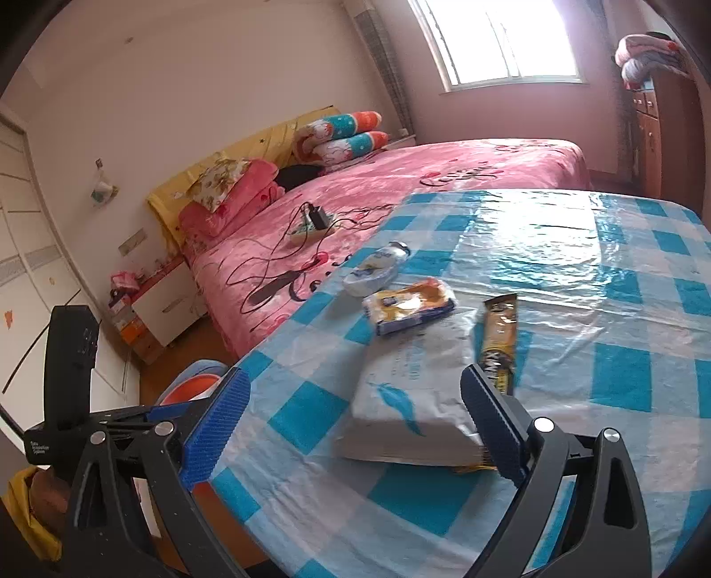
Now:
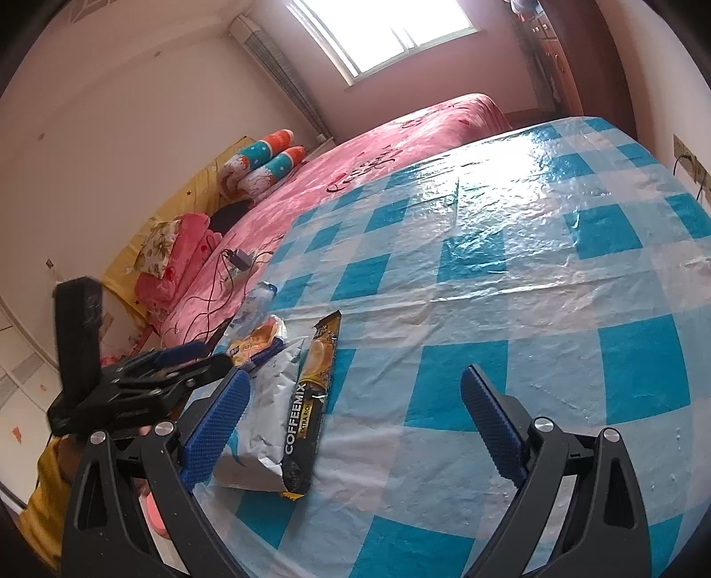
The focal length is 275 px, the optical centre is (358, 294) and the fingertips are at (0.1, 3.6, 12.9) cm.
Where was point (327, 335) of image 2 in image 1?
[509, 312]
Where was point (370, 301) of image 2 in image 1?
[537, 294]
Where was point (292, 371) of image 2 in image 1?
[472, 338]
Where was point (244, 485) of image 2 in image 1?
[408, 459]
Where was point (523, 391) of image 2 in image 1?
[660, 388]
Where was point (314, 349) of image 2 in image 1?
[497, 322]
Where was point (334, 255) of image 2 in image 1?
[477, 243]
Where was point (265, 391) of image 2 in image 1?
[446, 352]
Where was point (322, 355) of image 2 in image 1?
[509, 329]
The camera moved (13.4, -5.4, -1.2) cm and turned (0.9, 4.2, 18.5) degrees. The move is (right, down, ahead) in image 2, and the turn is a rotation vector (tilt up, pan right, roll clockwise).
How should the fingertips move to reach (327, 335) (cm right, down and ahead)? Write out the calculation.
Same point in image 1: (509, 312)
Lens distortion: too large to triangulate
Depth by eye ~ 22.2 cm
Right of the camera = (x - centre x) * depth / focal length = (327 - 358) * 22.2 / 275 = -2.5 cm
Down from the camera = (y - centre y) * depth / focal length = (335 - 294) * 22.2 / 275 = 3.3 cm
Offset = (right, down, depth) - fingertips = (-2.5, 3.3, 22.2) - (0.1, 3.6, 12.9) = (-2.6, -0.3, 9.3) cm
Would closing now pinch that exact spot? no
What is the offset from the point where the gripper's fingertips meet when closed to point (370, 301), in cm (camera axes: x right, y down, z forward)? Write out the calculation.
Same point in image 1: (537, 294)
Lens distortion: too large to triangulate
Depth by eye ~ 24.2 cm
Right of the camera = (x - centre x) * depth / focal length = (370 - 358) * 24.2 / 275 = 1.1 cm
Down from the camera = (y - centre y) * depth / focal length = (301 - 294) * 24.2 / 275 = 0.6 cm
Offset = (right, down, depth) - fingertips = (1.1, 0.6, 24.2) - (0.1, 3.6, 12.9) = (1.0, -3.0, 11.3) cm
Would closing now pinch that exact spot? no
